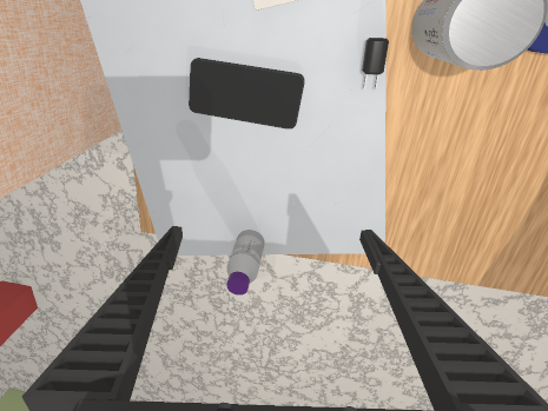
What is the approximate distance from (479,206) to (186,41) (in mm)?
444

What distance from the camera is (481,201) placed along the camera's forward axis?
1.544ft

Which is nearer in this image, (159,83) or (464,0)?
(464,0)

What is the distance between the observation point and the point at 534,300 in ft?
4.244

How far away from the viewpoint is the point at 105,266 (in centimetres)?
148.7

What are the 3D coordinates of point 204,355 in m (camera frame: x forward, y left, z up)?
(1.698, 0.356, -0.742)

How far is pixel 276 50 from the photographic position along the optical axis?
1.301 ft

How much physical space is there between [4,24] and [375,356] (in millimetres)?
1681

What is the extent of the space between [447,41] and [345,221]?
0.278m

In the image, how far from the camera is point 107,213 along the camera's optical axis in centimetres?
133.4

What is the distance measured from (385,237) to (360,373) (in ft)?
4.329

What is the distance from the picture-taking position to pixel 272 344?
5.219ft

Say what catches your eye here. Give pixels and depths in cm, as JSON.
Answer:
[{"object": "phone", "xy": [245, 92], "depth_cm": 41.8}, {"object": "charger", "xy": [375, 58], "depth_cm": 36.9}, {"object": "bottle", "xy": [244, 262], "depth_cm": 47.0}, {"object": "can", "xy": [481, 20], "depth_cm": 27.4}]

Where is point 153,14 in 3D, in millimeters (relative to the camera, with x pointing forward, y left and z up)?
(388, 152, 241)

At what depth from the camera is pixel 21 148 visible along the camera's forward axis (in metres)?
0.662

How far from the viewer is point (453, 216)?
0.485 metres
